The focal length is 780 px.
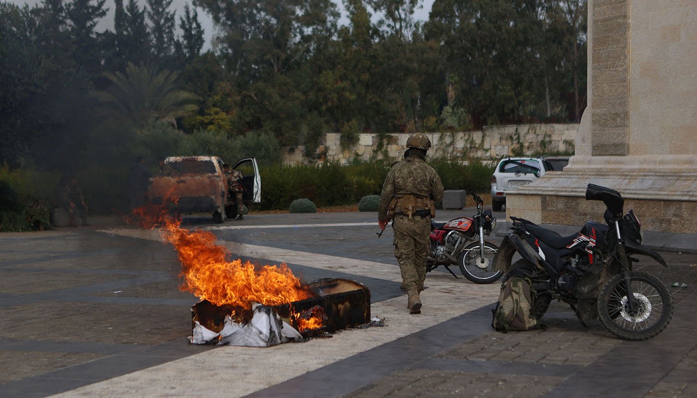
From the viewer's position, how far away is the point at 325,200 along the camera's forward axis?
31.1m

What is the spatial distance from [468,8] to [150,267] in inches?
1804

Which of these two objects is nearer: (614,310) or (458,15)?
(614,310)

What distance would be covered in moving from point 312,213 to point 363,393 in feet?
71.7

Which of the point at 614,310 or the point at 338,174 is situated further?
the point at 338,174

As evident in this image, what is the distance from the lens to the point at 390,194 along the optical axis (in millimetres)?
8484

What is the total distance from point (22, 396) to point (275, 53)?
49.9 metres

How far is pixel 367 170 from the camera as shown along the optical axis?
33.7 meters

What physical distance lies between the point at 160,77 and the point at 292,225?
47.5ft

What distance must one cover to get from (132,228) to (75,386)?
4373 mm

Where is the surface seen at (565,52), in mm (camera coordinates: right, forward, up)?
(14512, 52312, 9758)

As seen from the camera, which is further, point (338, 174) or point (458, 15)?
point (458, 15)

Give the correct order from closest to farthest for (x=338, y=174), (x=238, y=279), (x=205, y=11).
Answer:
1. (x=238, y=279)
2. (x=205, y=11)
3. (x=338, y=174)

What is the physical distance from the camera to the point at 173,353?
6.41 metres

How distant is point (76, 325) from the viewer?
25.2 ft

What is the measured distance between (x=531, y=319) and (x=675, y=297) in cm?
270

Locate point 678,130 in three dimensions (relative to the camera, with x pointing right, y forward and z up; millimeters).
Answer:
(6039, 14320, 1261)

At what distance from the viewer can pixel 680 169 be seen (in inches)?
551

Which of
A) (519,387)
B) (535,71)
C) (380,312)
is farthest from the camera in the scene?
(535,71)

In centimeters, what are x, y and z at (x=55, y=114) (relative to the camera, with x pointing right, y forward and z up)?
(-321, 858, 93)

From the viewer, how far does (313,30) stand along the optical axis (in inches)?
2191

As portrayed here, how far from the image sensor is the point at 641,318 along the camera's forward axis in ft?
22.7

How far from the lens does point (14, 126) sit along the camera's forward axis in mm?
10266
